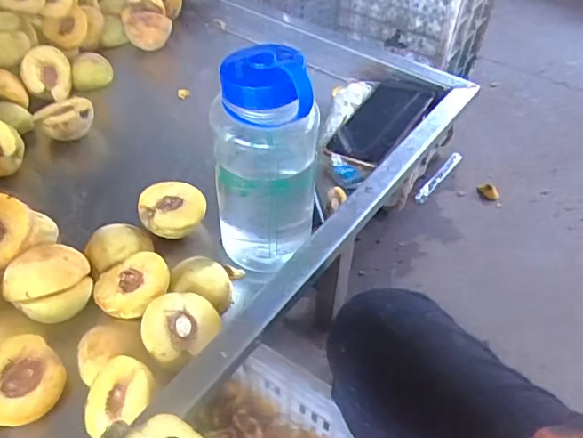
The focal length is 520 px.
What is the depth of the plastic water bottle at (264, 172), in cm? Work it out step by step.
Edges: (264, 43), (264, 272)
Physical size: about 20.0 cm
Size in the image = 272 - 43 = 229 px
Depth = focal length * physical size / size in the image = 520 * 20.0 / 229 = 45.4 cm
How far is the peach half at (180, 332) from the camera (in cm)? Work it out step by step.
Edges: (140, 328), (221, 328)
Physical size: about 7.1 cm
Size in the image = 221 - 140 = 81 px
Depth = focal length * physical size / size in the image = 520 * 7.1 / 81 = 45.6 cm
